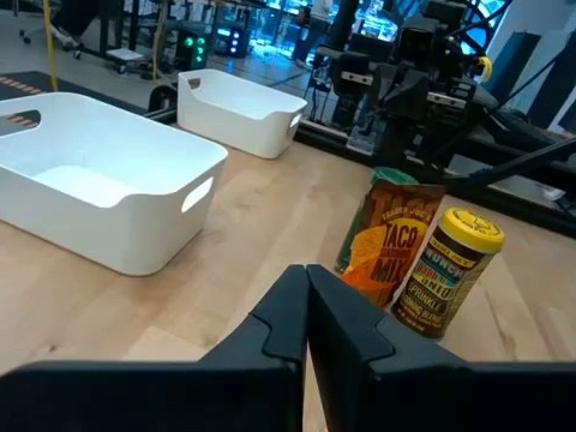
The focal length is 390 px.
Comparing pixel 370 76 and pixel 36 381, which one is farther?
pixel 370 76

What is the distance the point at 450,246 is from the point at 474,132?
2.613 feet

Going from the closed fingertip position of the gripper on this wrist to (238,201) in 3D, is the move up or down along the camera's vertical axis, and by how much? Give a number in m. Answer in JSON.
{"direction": "up", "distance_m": 0.038}

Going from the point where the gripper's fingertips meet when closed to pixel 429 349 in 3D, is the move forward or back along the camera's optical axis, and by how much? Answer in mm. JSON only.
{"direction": "back", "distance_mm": 49}

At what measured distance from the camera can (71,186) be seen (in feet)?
1.234

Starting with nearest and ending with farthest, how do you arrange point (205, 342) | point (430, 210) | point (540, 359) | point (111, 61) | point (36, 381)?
point (36, 381) < point (205, 342) < point (430, 210) < point (540, 359) < point (111, 61)

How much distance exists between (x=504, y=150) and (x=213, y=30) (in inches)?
155.20

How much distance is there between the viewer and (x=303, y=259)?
1.285 ft

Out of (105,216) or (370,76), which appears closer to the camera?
(105,216)

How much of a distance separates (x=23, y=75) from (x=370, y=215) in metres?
3.765

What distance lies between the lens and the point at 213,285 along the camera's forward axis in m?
0.320

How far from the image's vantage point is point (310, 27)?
4102 millimetres

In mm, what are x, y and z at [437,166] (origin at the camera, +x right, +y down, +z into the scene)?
(293, -98, 785)

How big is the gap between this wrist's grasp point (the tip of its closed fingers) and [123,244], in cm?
21.3

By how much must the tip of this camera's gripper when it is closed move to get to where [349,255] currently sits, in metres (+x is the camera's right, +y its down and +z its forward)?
(0.054, 0.017, 0.261)

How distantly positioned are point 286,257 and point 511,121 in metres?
0.930

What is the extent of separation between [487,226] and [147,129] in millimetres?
320

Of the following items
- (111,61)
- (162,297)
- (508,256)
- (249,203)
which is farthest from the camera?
(111,61)

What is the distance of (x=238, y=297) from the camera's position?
0.317 m

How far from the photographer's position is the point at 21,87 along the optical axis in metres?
2.838

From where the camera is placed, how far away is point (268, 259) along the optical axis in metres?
0.374

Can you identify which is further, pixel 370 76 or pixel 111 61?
pixel 111 61

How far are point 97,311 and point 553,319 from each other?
0.455 metres

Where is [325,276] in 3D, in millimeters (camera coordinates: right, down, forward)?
(9, 15, 95)

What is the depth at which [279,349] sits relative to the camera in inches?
2.38

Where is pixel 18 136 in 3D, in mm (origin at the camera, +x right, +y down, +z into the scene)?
(-251, -74, 346)

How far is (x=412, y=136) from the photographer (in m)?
0.705
